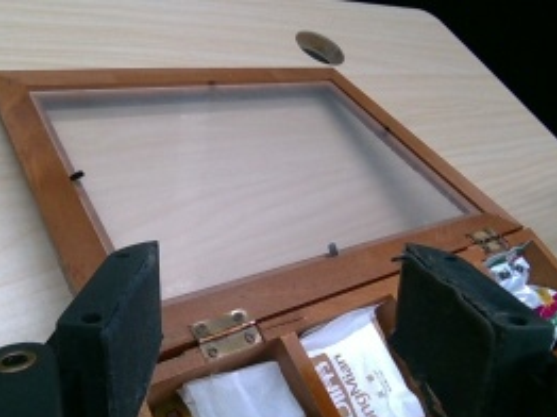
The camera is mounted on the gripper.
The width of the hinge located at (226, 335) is 1.4 cm.
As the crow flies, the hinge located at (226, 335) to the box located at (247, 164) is 15.8 cm.
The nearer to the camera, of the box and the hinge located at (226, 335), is the hinge.
